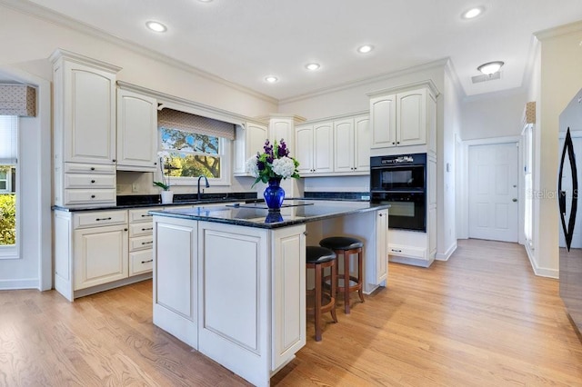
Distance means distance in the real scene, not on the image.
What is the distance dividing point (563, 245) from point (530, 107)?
2.36 meters

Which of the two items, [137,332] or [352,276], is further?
[352,276]

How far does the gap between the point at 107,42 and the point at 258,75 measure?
208 cm

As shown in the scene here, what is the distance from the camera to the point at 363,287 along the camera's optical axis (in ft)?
9.35

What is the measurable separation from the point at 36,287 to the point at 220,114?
312cm

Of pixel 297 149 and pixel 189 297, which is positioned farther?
pixel 297 149

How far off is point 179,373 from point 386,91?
3962mm

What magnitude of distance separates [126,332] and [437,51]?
462 centimetres

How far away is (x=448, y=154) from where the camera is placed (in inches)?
172

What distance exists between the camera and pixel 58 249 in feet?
9.55

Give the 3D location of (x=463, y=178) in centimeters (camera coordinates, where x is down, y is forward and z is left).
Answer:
(-31, 590, -361)

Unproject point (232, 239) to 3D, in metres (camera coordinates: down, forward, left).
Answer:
(0.27, 1.64, 0.34)

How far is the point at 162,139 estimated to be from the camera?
4.09 meters

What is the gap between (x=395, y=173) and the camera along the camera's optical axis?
396cm

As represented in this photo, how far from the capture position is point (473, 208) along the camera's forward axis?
19.6 feet

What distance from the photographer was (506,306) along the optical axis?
2547 mm

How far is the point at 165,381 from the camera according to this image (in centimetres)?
155

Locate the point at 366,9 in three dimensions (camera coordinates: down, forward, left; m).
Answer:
(-1.88, 2.87, -0.77)

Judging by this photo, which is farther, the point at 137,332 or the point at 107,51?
the point at 107,51

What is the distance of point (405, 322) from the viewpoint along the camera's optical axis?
224 centimetres

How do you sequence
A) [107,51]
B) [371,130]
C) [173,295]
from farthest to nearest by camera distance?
1. [371,130]
2. [107,51]
3. [173,295]

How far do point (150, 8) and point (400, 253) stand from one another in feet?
13.7

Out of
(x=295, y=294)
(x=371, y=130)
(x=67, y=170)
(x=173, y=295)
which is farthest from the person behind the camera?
(x=371, y=130)
